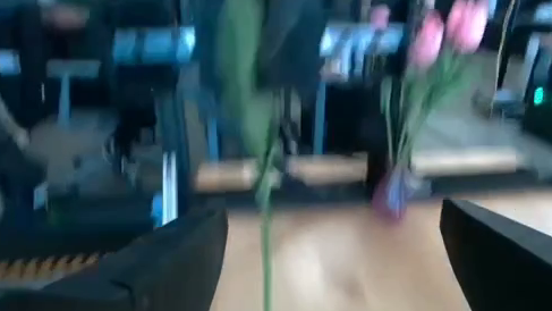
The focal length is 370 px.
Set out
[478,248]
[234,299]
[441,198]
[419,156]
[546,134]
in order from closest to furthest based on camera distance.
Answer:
[478,248], [234,299], [441,198], [419,156], [546,134]

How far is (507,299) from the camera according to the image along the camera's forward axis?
7.6 centimetres

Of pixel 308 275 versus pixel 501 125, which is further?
pixel 501 125

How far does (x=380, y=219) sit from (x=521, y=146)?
302.2 cm

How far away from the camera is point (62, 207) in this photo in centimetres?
64.7

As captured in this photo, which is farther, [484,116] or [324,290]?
[484,116]

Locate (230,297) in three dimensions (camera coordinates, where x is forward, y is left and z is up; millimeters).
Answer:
(467, 56, -180)

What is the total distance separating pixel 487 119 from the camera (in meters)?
3.605

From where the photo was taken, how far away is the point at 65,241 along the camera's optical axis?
0.580m

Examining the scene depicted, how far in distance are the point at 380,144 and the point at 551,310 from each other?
572mm

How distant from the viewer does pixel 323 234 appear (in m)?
0.581

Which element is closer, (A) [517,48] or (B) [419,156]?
(B) [419,156]

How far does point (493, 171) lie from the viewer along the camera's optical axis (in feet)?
2.378

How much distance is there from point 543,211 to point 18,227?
0.882m

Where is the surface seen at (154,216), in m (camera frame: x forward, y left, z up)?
(0.595, 0.192, -0.096)

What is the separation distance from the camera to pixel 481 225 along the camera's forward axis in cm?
8.4

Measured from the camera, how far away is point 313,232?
1.928ft

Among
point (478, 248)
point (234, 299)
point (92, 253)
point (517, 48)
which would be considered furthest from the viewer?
point (517, 48)

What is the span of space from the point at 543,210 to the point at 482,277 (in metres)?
0.685

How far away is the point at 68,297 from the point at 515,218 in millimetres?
710

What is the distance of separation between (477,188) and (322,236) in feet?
1.128

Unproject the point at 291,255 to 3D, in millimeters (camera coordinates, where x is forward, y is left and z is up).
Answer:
(535, -24, -146)

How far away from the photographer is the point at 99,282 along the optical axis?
6.2 centimetres
